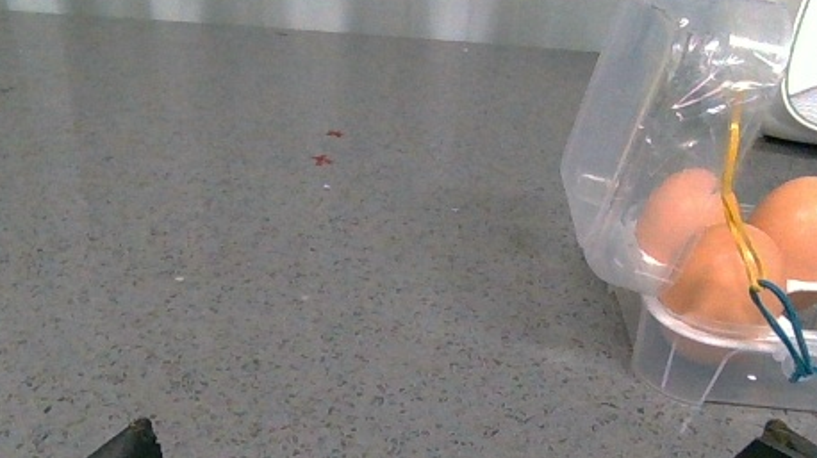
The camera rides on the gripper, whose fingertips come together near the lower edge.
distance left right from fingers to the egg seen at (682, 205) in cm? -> Right 8.5 cm
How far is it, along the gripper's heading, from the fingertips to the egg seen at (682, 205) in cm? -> 13.2 cm
